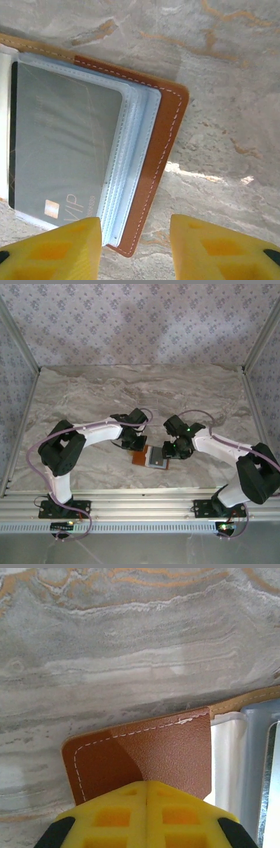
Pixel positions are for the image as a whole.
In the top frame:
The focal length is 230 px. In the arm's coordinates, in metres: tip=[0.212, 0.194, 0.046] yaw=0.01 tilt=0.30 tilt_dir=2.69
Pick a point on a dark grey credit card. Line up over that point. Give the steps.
Dark grey credit card: at (62, 146)
Where the gripper would land: (150, 189)
Error right in the picture ≈ -0.042 m
Error up in the picture ≈ 0.025 m
Picture right, in the arm's axes = (cos(yaw), sin(yaw)) = (cos(0.01), sin(0.01)) = (1.000, 0.010)
Picture up, in the arm's axes = (-sin(yaw), cos(yaw)) = (-0.010, 1.000)
Move = error right × picture right + error up × picture up = -0.042 × (1.000, 0.010) + 0.025 × (-0.010, 1.000) = (-0.042, 0.025) m
Goal = tip + move = (0.212, 0.194) + (-0.042, 0.025) = (0.170, 0.219) m
Length of the move = √((-0.042)² + 0.025²) = 0.049 m
Lined up before the move (within 0.02 m)? 0.049 ≥ 0.02, so no
